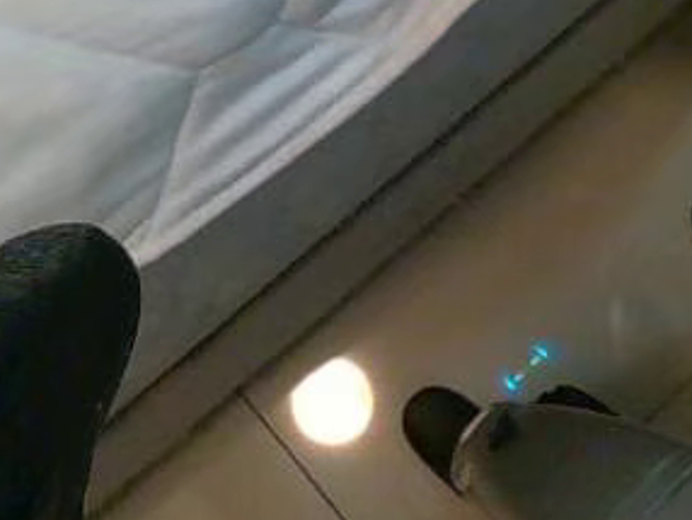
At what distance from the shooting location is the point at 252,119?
0.373 m

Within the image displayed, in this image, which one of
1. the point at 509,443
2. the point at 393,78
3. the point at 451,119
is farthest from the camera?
the point at 451,119

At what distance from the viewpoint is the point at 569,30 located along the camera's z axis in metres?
0.613

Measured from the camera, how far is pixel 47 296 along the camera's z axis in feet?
0.265

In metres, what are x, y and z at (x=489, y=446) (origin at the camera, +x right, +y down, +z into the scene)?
(0.070, 0.091, 0.489)

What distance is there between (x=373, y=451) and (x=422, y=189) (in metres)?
0.291

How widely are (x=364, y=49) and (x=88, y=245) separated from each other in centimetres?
29.9

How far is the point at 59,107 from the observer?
337 millimetres

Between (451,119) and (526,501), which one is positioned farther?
(451,119)

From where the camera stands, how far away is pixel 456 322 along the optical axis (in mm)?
860

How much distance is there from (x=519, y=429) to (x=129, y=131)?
0.239 metres

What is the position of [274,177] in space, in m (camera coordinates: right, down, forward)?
(-0.032, -0.036, 0.432)

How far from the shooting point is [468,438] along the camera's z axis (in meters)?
0.532

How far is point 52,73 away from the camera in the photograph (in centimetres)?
33.3

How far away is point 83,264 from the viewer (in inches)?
3.47

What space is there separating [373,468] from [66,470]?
0.786 meters

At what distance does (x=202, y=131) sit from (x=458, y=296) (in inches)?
20.72

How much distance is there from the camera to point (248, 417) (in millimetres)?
864

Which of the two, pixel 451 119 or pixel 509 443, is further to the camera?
pixel 451 119

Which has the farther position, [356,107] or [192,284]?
[192,284]

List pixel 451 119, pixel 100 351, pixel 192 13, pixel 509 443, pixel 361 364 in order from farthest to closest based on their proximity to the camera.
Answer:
pixel 361 364 > pixel 451 119 > pixel 509 443 > pixel 192 13 > pixel 100 351

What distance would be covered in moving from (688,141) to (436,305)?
0.870ft

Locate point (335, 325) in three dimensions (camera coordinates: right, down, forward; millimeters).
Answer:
(-10, 57, 869)
